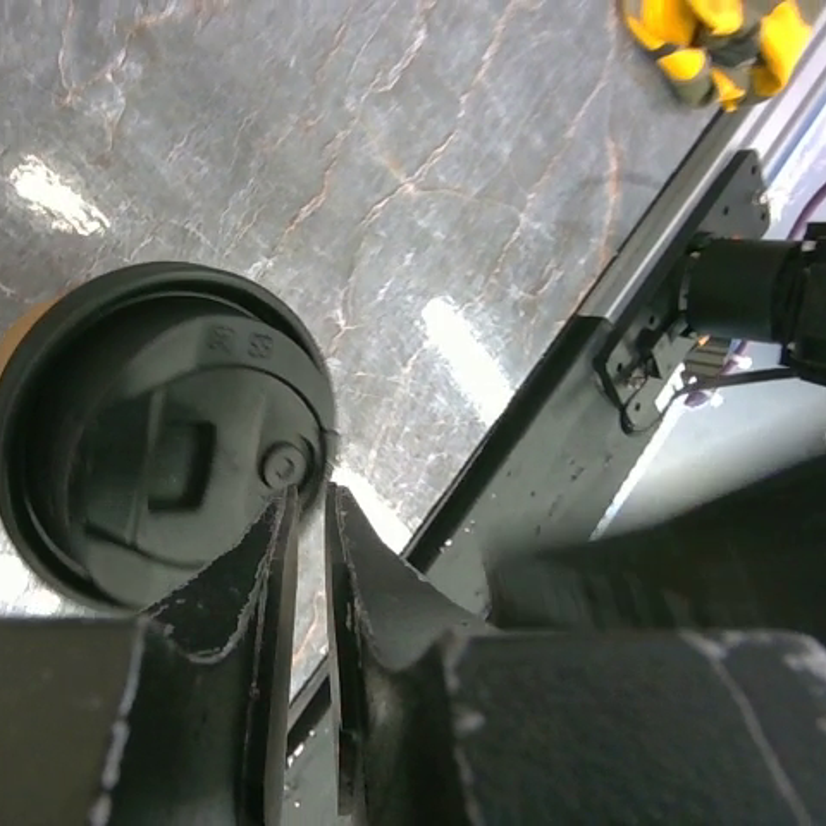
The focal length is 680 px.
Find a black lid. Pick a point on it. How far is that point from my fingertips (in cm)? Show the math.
Where the fingertips would meet: pixel (308, 499), depth ≈ 14.9 cm
Black lid: pixel (162, 400), depth ≈ 14.0 cm
Ahead = object depth - fingertip depth = 14.0 - 14.9 = -0.9 cm
Right of the fingertips ≈ -3.0 cm
Down from the fingertips ≈ -2.2 cm
Distance = sqrt(ahead^2 + right^2 + down^2) = sqrt((-0.9)^2 + (-3.0)^2 + (-2.2)^2) = 3.8 cm
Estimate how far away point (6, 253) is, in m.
0.215
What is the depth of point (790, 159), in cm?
49.7
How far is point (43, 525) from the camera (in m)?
0.143
